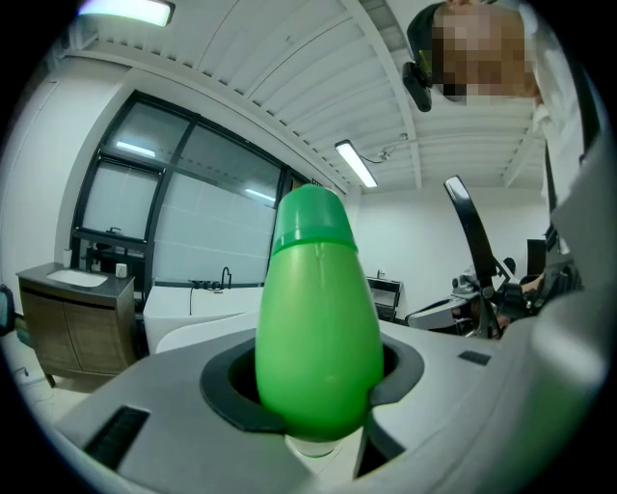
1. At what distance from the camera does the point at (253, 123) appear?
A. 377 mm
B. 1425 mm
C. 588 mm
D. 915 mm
B
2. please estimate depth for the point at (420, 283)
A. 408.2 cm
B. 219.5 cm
B
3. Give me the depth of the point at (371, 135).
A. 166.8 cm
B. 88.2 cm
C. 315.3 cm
A
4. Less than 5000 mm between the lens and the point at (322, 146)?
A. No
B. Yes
B
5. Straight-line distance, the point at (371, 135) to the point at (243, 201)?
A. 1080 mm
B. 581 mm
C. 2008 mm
C
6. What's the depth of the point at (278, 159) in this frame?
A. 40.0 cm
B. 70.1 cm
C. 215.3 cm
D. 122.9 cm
C
